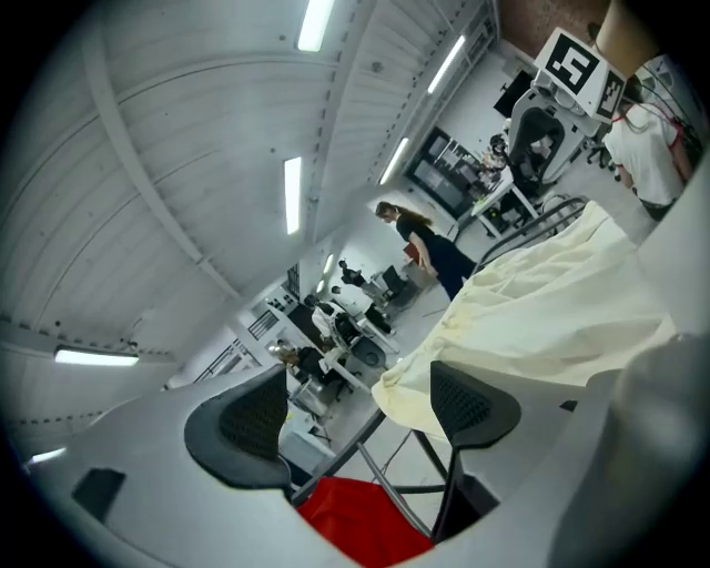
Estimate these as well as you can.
Q: Checking: how far is the spot at pixel <472, 220> from my camera right now? [meters] Digits only.
A: 4.47
Q: Between the spot at pixel <211, 291> and the spot at pixel <331, 139>, what's the distance? [meters] Digits only.
A: 2.89
Q: Estimate the real-world distance between the spot at pixel <362, 170> and the spot at pixel <376, 366>. [meters] Digits only.
A: 3.73
Q: Depth order question: does the spot at pixel <399, 403> come after the spot at pixel <362, 170> going away from the camera?
A: No
Q: Compute the depth of the spot at pixel <331, 139> in camera coordinates. [meters] Digits only.
A: 1.73
